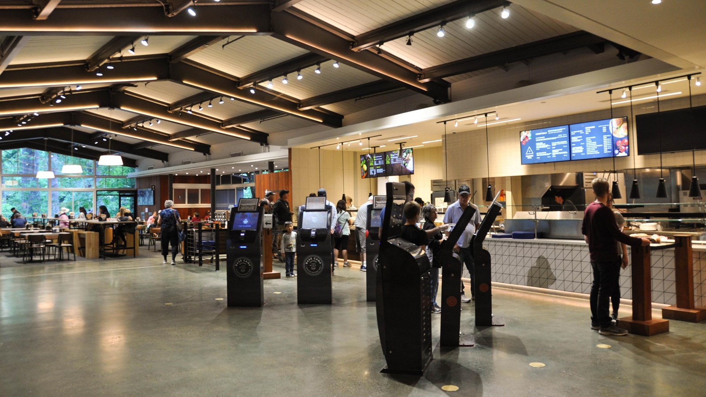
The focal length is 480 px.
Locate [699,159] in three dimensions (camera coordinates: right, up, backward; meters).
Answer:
(5.49, 0.61, -7.59)

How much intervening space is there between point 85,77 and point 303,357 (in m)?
8.45

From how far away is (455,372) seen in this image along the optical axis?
3645 millimetres

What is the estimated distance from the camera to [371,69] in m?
8.89

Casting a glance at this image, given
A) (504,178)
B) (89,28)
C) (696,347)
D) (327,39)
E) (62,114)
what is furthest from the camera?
(62,114)

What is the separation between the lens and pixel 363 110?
12828mm

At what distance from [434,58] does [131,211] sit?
21.6m

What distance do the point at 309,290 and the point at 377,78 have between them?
584 cm

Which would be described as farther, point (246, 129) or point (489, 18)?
point (246, 129)

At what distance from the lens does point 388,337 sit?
3637mm

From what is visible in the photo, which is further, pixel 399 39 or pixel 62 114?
pixel 62 114

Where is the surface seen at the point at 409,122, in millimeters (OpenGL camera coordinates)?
(1194, 1603, -10070)

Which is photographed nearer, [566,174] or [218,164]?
[566,174]

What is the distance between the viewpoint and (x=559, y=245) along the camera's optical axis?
6.62 meters

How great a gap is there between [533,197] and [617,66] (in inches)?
142

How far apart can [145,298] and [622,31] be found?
6978 mm

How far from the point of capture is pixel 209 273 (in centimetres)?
976

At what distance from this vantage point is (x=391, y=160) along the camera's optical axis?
12711 millimetres

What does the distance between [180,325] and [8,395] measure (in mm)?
2054

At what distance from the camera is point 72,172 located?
16109mm

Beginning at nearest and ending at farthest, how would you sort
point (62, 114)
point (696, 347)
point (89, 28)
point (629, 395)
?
1. point (629, 395)
2. point (696, 347)
3. point (89, 28)
4. point (62, 114)

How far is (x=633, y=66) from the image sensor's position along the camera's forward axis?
6578mm

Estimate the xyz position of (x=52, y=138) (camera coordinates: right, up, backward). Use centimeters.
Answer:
(-1212, 241, -1930)
